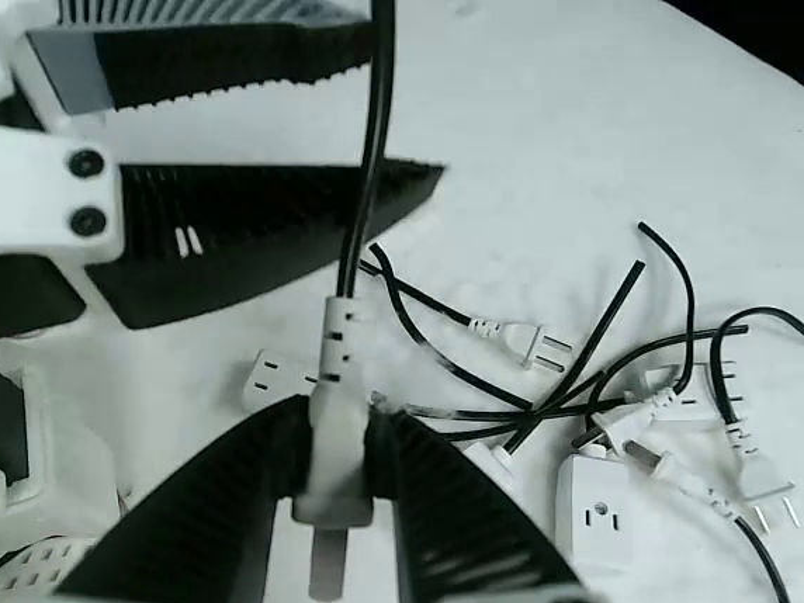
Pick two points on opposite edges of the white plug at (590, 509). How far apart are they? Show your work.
Physical size: about 3.1 cm
Edges: (555, 512), (628, 507)
Apparent size = sqrt((628 - 555)^2 + (512 - 507)^2) = 73 px
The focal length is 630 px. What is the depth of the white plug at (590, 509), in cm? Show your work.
Depth = focal length * physical size / apparent size = 630 * 3.1 / 73 = 26.8 cm
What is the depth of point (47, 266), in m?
0.10
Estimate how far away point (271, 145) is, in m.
0.39
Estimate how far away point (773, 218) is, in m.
0.38
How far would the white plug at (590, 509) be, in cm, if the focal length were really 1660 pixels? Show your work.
Depth = focal length * physical size / apparent size = 1660 * 3.1 / 73 = 70.5 cm
